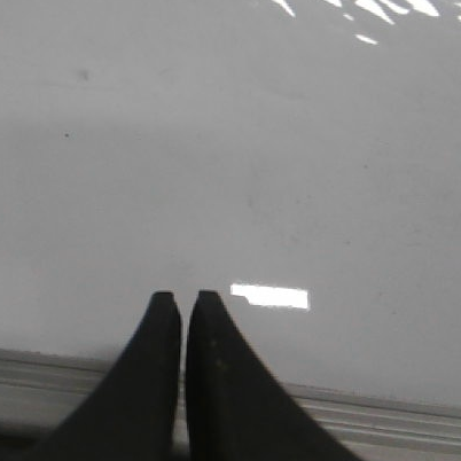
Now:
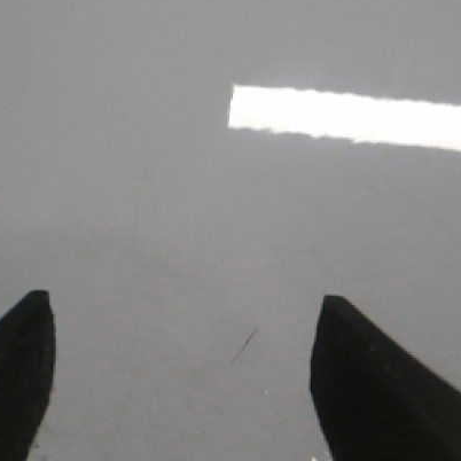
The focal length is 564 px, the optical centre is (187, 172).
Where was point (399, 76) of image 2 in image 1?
out of view
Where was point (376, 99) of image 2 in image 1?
out of view
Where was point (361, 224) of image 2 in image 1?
out of view
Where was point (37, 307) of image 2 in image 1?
on the gripper
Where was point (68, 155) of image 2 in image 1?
out of view
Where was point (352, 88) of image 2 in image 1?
out of view
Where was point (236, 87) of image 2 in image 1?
out of view
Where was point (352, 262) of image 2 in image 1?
out of view
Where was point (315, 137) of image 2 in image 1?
out of view
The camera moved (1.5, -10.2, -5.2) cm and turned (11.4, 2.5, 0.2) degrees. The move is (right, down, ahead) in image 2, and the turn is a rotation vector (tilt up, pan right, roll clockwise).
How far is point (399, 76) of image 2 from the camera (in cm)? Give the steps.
In image 1: out of view, so can't triangulate
Depth by eye ≈ 26.3 cm
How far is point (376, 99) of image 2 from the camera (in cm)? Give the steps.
In image 1: out of view, so can't triangulate
Depth by eye ≈ 26.0 cm
